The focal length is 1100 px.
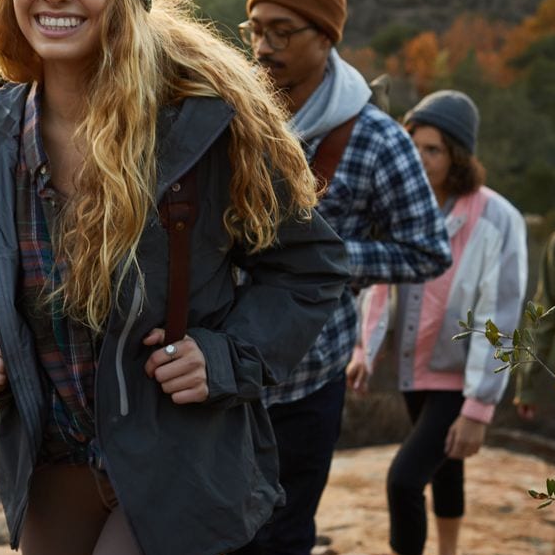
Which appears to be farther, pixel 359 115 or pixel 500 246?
pixel 500 246

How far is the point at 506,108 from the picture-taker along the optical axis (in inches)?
896

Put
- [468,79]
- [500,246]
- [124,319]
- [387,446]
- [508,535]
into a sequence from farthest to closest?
[468,79], [387,446], [508,535], [500,246], [124,319]

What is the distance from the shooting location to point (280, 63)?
10.4 feet

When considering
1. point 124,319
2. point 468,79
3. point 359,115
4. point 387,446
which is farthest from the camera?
point 468,79

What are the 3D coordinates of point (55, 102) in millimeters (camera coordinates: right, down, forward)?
(-439, -346, 2151)

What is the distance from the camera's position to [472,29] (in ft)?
110

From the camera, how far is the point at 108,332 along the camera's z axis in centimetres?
194

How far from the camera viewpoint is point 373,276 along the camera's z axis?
10.3ft

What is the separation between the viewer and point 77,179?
200 cm

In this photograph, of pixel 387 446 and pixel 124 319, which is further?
pixel 387 446

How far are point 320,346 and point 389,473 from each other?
0.92m

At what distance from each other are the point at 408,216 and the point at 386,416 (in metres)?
6.46

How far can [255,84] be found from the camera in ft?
7.04

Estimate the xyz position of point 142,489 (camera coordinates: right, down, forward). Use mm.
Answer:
(-233, 364, 1915)

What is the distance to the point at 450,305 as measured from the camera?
4.01 metres

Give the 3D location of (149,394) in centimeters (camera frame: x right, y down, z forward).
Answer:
(-23, 21, 196)

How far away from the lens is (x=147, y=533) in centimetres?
191

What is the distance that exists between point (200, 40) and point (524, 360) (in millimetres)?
904

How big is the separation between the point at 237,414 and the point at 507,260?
2233mm

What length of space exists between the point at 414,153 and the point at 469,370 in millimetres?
927

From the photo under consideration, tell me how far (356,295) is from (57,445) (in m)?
1.63
